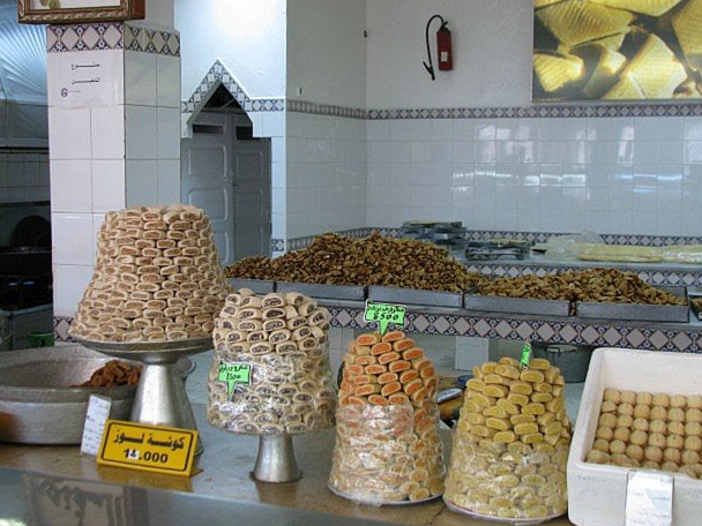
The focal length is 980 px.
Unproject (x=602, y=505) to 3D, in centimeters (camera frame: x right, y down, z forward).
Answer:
(63, 61, 246)

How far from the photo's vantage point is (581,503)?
248cm

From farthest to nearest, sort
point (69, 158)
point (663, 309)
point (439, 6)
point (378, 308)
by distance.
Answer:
point (439, 6), point (663, 309), point (69, 158), point (378, 308)

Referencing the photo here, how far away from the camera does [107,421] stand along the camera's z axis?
10.1ft

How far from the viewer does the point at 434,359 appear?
32.1ft

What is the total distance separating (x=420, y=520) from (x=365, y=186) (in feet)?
28.2

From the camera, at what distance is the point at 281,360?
2.78 meters

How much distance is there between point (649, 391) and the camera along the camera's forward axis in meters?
3.01

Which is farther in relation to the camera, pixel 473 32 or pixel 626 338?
pixel 473 32

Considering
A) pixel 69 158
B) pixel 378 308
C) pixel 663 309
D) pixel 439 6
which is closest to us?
pixel 378 308

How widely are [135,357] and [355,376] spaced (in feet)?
2.75

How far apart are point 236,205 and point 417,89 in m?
2.54

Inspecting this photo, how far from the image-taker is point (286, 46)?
9.13m

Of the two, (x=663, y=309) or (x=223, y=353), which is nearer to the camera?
(x=223, y=353)

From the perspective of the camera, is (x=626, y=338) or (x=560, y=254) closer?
(x=626, y=338)

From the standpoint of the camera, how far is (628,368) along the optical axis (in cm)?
302

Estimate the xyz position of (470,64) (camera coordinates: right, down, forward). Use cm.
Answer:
(126, -211, 1039)

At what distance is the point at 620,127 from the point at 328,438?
7214mm

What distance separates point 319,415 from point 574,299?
361 cm

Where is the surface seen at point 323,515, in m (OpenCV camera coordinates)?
(-0.07, 0.66, 2.58)

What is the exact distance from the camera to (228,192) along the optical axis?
1138cm

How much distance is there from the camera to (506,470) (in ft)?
8.30

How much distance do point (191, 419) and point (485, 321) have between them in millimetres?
3276
